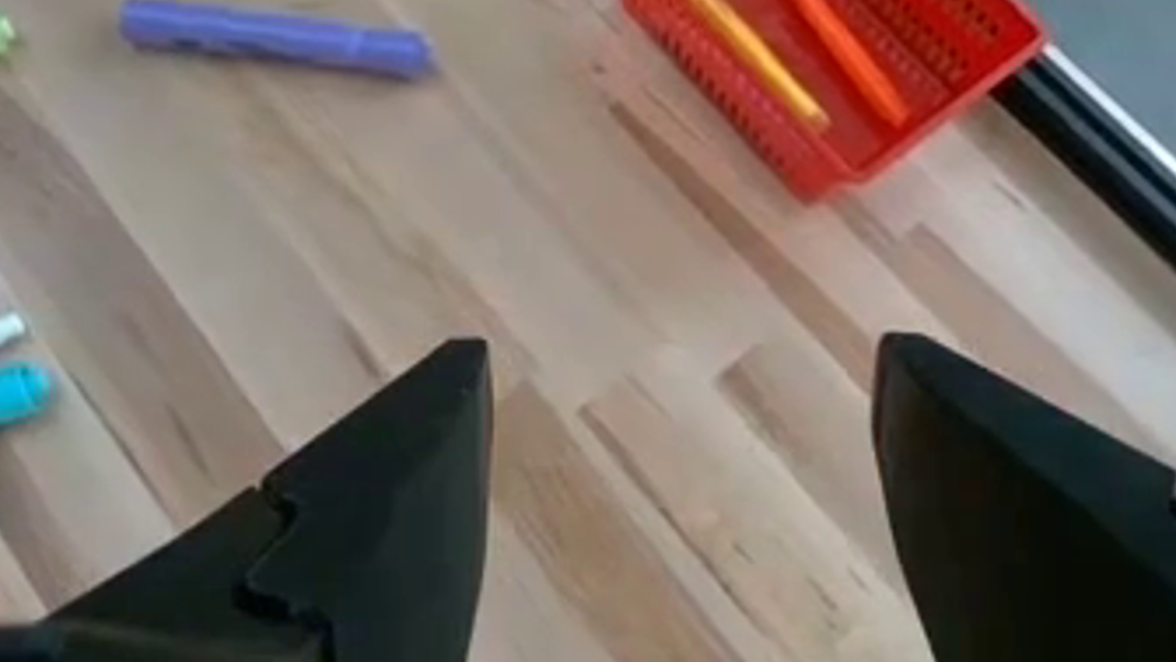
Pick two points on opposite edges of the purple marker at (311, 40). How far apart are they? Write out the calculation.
True span ≈ 12.2 cm
Endpoints: (120, 19), (429, 54)
Span in the image = sqrt((429 - 120)^2 + (54 - 19)^2) = 311 px
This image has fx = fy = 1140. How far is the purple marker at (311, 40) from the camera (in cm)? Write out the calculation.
Depth = focal length * true span / span in the image = 1140 * 12.2 / 311 = 44.7 cm
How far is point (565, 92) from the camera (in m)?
0.471
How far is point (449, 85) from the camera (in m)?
0.466
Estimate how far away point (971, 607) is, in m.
0.085
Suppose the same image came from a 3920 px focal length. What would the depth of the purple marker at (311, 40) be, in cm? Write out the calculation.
Depth = focal length * true span / span in the image = 3920 * 12.2 / 311 = 153.8 cm
